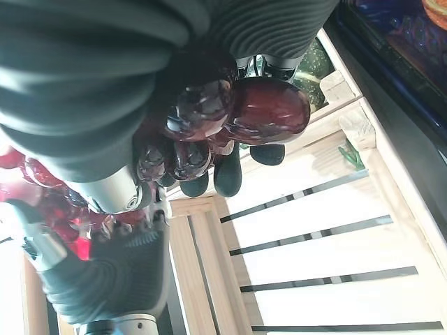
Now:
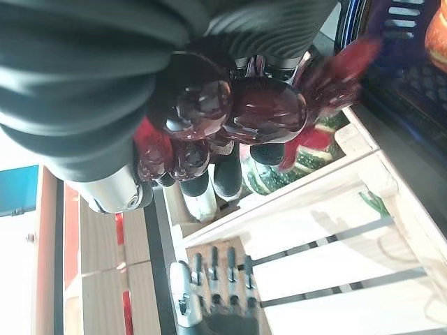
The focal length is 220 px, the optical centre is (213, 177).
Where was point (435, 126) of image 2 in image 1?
[419, 78]
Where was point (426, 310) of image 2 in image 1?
[387, 253]
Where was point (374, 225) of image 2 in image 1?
[349, 178]
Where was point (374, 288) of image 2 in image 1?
[342, 235]
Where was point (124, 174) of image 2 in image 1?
on the gripper
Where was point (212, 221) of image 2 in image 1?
hidden
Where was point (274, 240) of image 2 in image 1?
[255, 194]
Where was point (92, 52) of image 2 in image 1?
on the gripper
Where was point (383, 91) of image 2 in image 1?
[374, 39]
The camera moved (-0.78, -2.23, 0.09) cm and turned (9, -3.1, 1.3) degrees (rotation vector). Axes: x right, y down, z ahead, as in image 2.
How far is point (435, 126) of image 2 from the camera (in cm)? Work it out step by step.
In image 1: (419, 78)
Lens distortion: small
Corrected for the turn = (419, 78) rotated by (-9, 3.1, -1.3) degrees = (427, 109)
Shift in y = 109 − 126 = -17 px
Pixels from centre = 109 − 177 = -68 px
Depth = (focal length × move down − pixels from centre × move ahead) ÷ shift = (220 × (-2.23) − (-68) × 0.09) ÷ (-17) = (-490.6 − (-6.12)) ÷ (-17) = -484.48 ÷ (-17) = 28.5 cm
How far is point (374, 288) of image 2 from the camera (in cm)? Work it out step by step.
In image 1: (342, 235)
Lens distortion: small
Corrected for the turn = (342, 235) rotated by (-9, 3.1, -1.3) degrees = (368, 273)
Shift in y = 273 − 288 = -15 px
Pixels from centre = 273 − 177 = 96 px
Depth = (focal length × move down − pixels from centre × move ahead) ÷ shift = (220 × (-2.23) − 96 × 0.09) ÷ (-15) = (-490.6 − 8.64) ÷ (-15) = -499.24 ÷ (-15) = 33.3 cm
